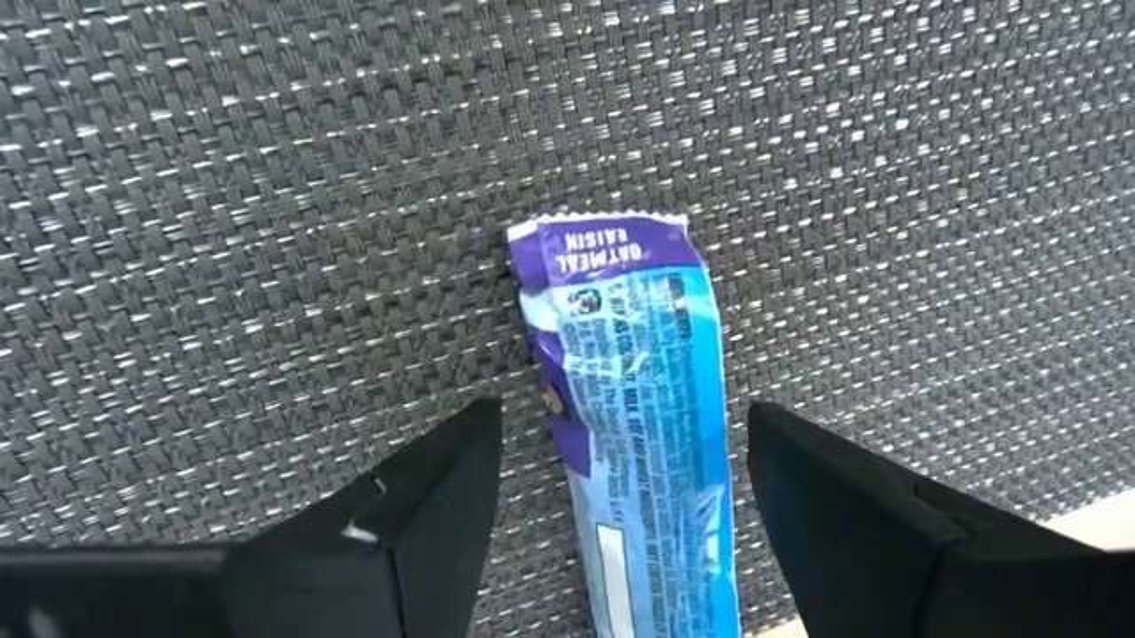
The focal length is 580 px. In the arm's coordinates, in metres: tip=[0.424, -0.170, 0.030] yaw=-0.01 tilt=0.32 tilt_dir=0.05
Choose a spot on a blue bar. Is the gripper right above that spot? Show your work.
Blue bar: at (642, 408)
Spot straight below the gripper: (625, 424)
Gap right in the picture: about -0.003 m
Gap up in the picture: about 0.010 m
Picture right, in the arm's axes = (cos(yaw), sin(yaw)) = (cos(-0.01), sin(-0.01)) = (1.000, -0.010)
Picture up, in the arm's axes = (-sin(yaw), cos(yaw)) = (0.010, 1.000)
Move = gap right * picture right + gap up * picture up = -0.003 * (1.000, -0.010) + 0.010 * (0.010, 1.000) = (-0.003, 0.010) m
Target = tip + move = (0.424, -0.170) + (-0.003, 0.010) = (0.421, -0.160) m
Length of the move = sqrt((-0.003)^2 + 0.010^2) = 0.010 m
Lined up (within 0.02 m)? 0.010 < 0.02, so yes
